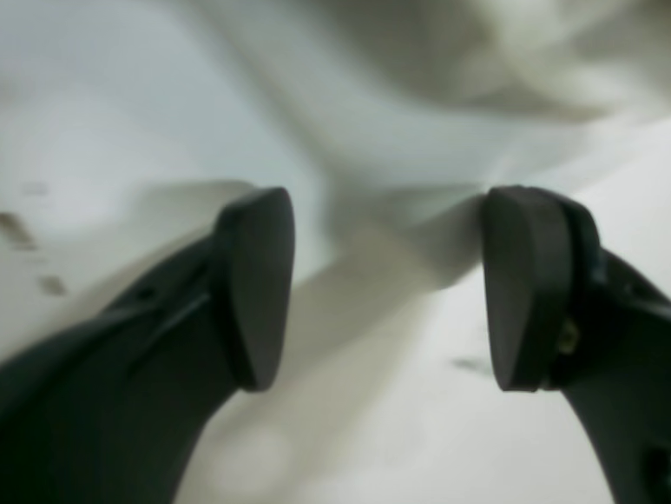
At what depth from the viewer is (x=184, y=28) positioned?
0.382 feet

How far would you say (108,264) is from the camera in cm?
12.3

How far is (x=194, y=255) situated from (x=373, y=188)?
0.051 meters

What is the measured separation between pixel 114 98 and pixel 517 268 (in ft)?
0.326

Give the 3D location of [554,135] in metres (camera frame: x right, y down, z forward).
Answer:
(0.062, -0.033, 0.126)

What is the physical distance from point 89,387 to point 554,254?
0.072m

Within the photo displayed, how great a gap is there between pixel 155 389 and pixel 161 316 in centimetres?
1.1

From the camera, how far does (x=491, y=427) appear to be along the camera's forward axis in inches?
5.44

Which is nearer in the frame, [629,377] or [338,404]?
[629,377]

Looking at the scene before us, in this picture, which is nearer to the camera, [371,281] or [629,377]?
[629,377]

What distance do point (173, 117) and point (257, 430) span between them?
0.085m

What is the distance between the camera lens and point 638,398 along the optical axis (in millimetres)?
68

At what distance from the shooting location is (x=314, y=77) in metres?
0.119

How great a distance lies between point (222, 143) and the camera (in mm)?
120

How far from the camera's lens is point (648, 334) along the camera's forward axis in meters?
0.065

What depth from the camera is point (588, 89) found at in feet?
0.406

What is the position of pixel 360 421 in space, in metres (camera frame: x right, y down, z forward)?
(0.008, 0.048, 0.136)

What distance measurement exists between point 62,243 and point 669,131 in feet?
0.557

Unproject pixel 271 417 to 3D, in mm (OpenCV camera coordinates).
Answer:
(-17, 46, 135)

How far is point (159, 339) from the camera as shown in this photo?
0.252 ft

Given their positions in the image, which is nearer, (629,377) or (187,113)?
(629,377)
